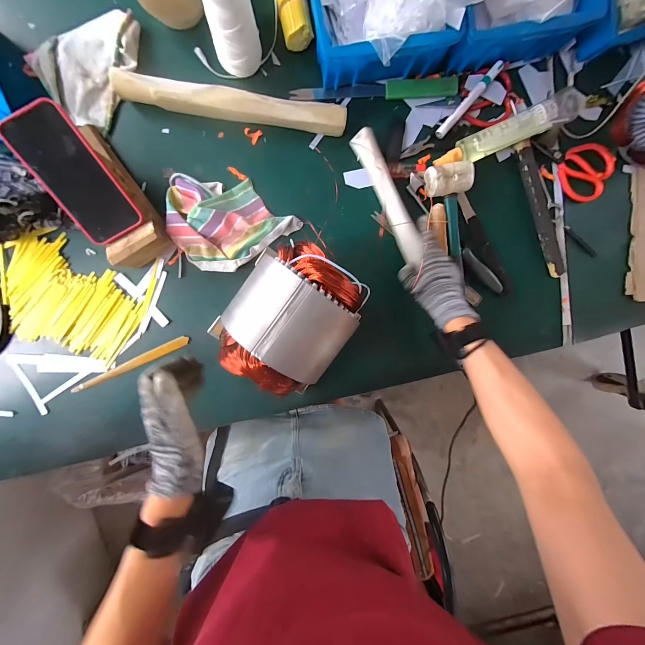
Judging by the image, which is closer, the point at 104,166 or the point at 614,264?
the point at 104,166

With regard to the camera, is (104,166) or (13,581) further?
(13,581)

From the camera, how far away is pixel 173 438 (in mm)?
283

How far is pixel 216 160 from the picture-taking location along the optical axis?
464mm

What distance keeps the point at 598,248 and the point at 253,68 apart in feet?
2.21

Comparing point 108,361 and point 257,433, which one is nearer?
point 108,361

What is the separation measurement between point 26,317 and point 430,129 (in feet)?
2.40

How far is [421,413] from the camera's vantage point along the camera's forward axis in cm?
137.2

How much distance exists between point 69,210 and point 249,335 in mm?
325

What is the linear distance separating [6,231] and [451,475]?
1856mm

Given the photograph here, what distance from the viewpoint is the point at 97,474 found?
0.93 meters

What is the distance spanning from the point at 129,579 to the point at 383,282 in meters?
0.50

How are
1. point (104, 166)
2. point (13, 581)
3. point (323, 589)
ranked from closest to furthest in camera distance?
point (323, 589), point (104, 166), point (13, 581)

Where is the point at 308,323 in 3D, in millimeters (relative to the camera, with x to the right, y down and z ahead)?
(-16, 1, 320)

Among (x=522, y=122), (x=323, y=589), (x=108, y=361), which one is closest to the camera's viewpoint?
(x=323, y=589)

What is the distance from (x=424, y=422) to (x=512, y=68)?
4.241 ft

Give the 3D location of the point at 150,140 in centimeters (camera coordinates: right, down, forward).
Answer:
(-27.1, -28.7, 44.2)

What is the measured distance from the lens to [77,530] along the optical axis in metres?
1.10

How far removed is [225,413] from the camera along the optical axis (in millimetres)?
541

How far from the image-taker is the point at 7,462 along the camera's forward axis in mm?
485

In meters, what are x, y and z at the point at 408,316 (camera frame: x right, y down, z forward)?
(0.158, -0.011, 0.516)

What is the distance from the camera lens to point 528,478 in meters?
0.30

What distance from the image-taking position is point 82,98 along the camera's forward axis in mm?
418
